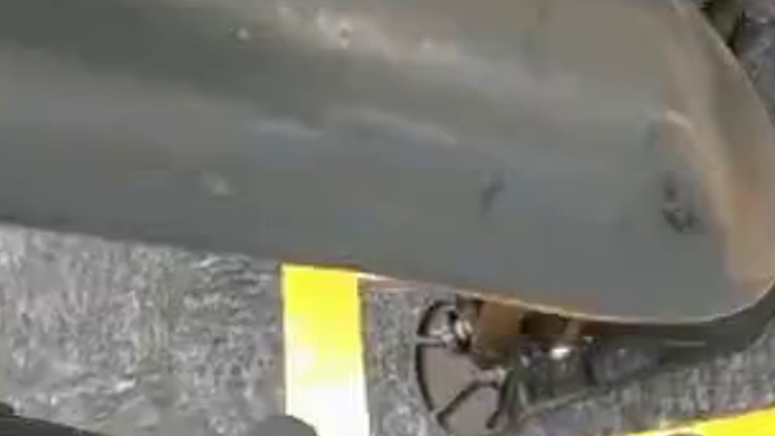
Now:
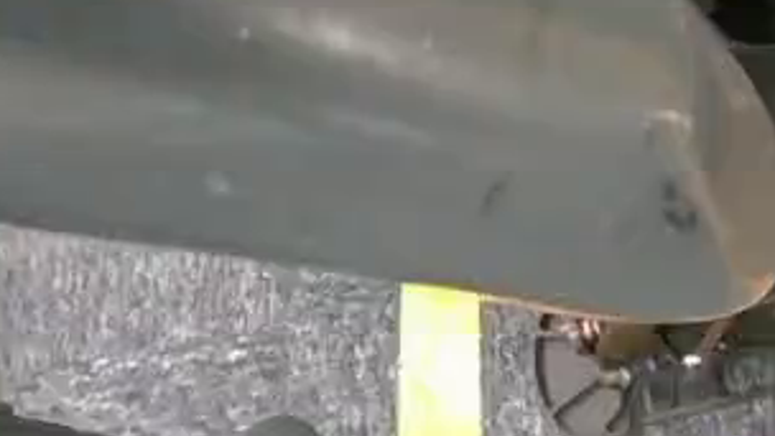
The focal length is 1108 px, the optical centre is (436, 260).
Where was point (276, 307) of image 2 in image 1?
[161, 335]
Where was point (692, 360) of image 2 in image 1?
[560, 353]
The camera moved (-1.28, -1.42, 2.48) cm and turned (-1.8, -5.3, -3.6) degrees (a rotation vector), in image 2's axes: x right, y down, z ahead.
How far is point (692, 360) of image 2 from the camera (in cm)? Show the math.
Same point in image 1: (560, 353)
Lens distortion: small
Without the rotation = (560, 353) rotated by (1.8, 5.3, 3.6) degrees = (660, 330)
Parallax in x = 660 - 692 = -32 px
Pixels from centre = 660 - 436 = 224 px
Depth = (focal length · move right - pixels from centre · move ahead) / parallax = (1108 · (-1.28) - 224 · 2.48) / (-32) = (-1418.24 - 555.52) / (-32) = -1973.76 / (-32) = 61.7 cm
